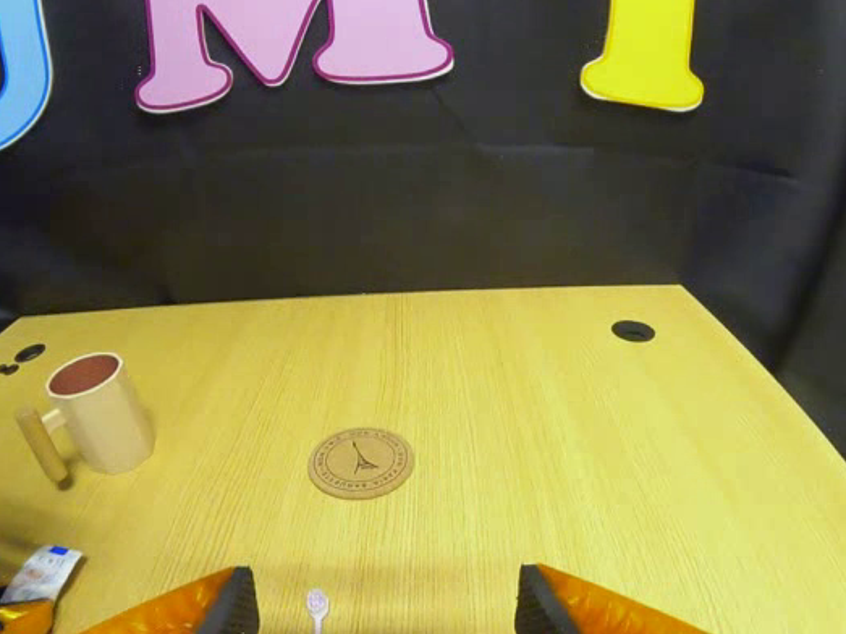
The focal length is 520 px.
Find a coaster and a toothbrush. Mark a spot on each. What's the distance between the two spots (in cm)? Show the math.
Coaster: at (364, 455), depth: about 44.7 cm
Toothbrush: at (314, 600), depth: about 31.5 cm
Difference across the image: about 9.5 cm
Depth difference = 44.7 - 31.5 = 13.2 cm
Distance = sqrt(difference across the image^2 + depth difference^2) = sqrt(9.5^2 + 13.2^2) = 16.3 cm
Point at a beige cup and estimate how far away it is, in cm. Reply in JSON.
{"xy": [97, 411], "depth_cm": 42.0}
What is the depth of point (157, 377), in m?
0.579
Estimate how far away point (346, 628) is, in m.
0.293
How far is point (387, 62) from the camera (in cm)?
49.6
